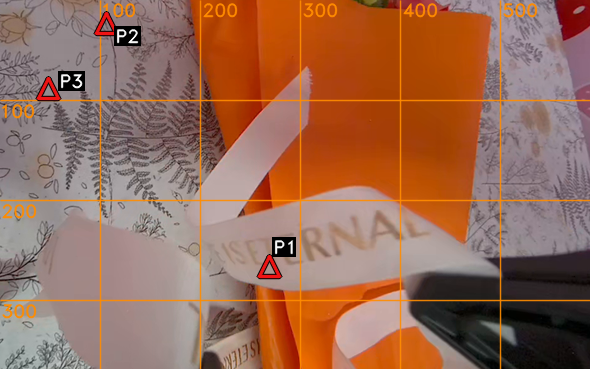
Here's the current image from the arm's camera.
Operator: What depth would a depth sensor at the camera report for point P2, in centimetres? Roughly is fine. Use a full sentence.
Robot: Seen from the camera, point P2 lies at a depth of 25 centimeters.
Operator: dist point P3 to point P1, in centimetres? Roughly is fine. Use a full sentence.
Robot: Point P3 and point P1 sit about 18 centimeters from each other.
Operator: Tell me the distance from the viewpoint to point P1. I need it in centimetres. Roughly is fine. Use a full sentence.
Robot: The camera sees point P1 at a depth of 14 centimeters.
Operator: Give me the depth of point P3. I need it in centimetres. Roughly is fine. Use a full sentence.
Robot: Measured from the camera, point P3 is 22 centimeters away.
